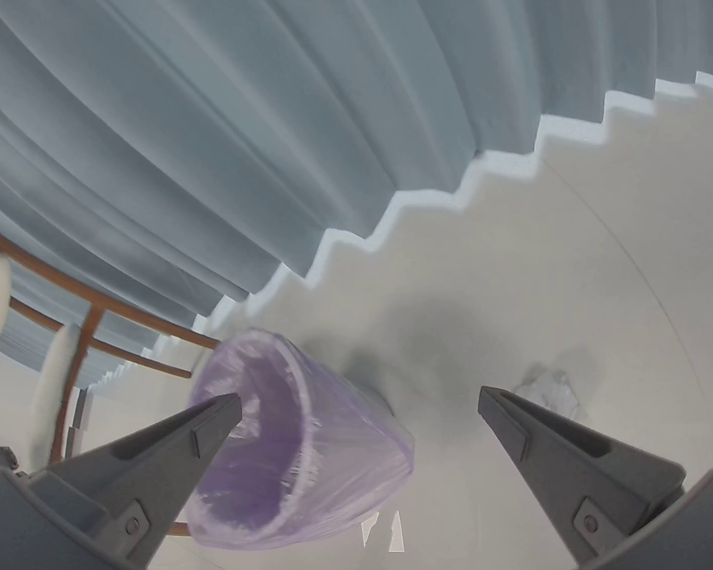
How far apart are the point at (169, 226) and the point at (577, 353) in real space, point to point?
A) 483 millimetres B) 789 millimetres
B) 789 millimetres

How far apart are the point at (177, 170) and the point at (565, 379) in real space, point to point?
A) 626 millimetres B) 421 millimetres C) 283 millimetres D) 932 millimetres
A) 626 millimetres

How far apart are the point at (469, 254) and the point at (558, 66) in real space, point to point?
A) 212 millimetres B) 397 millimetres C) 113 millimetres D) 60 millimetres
B) 397 millimetres

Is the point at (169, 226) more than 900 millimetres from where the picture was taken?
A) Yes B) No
B) No

